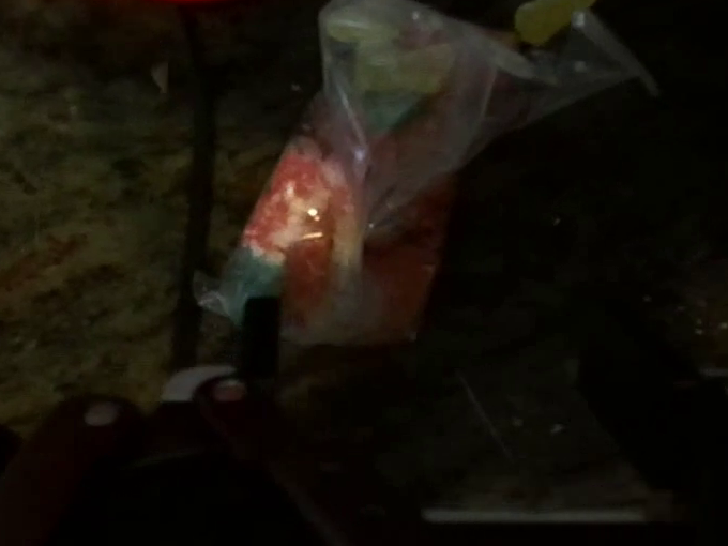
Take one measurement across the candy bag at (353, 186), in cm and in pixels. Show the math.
True span ≈ 11.0 cm
Endpoints: (228, 315), (502, 34)
Apparent span = sqrt((502 - 228)^2 + (315 - 34)^2) = 392 px
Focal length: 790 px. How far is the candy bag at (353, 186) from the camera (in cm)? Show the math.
Depth = focal length * true span / apparent span = 790 * 11.0 / 392 = 22.2 cm
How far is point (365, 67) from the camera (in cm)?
19.8
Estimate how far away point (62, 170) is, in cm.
22.4
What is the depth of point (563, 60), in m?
0.24
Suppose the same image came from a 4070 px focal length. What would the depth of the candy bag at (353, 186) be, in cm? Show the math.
Depth = focal length * true span / apparent span = 4070 * 11.0 / 392 = 114.2 cm
